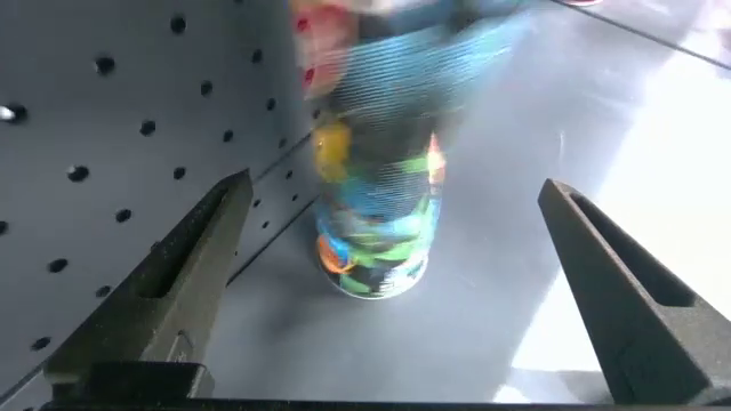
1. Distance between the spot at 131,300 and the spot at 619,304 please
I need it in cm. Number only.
10.3
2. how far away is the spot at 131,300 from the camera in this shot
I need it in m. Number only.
0.075
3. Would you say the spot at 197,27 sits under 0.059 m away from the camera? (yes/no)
No.
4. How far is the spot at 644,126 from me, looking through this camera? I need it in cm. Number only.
33.0
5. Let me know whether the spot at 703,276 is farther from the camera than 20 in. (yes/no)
No.
